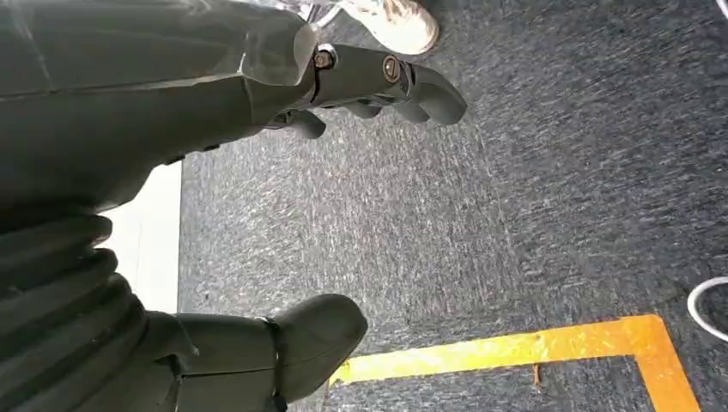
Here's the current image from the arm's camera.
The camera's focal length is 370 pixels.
farther target (point x=306, y=274, point x=633, y=281): point x=306, y=274
farther target (point x=203, y=169, point x=480, y=91): point x=203, y=169
farther target (point x=512, y=135, point x=636, y=367): point x=512, y=135
camera range to point x=417, y=202 (centimeters): 70.4
